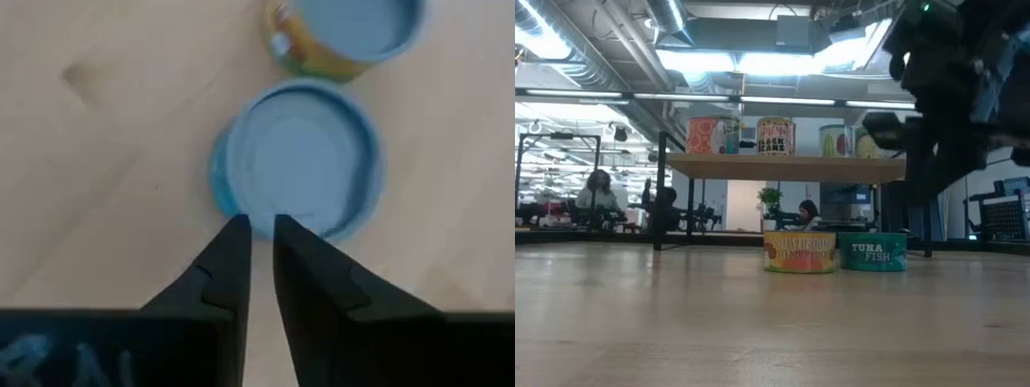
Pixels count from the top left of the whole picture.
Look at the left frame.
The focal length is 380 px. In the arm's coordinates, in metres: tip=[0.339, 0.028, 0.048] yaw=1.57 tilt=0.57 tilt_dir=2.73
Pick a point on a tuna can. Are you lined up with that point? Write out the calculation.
Tuna can: pixel (301, 160)
Spot straight below the gripper: (211, 236)
Gap right in the image ≈ 0.028 m
Gap up in the image ≈ 0.029 m
Image right, in the arm's axes = (cos(yaw), sin(yaw)) = (cos(1.57), sin(1.57)) = (0.001, 1.000)
Image up, in the arm's axes = (-sin(yaw), cos(yaw)) = (-1.000, 0.001)
Move = gap right × image right + gap up × image up = 0.028 × (0.001, 1.000) + 0.029 × (-1.000, 0.001) = (-0.029, 0.028) m
Target = tip + move = (0.339, 0.028) + (-0.029, 0.028) = (0.310, 0.056) m
Distance to move = √((-0.029)² + 0.028²) = 0.040 m
Lined up (within 0.02 m)? 0.040 ≥ 0.02, so no
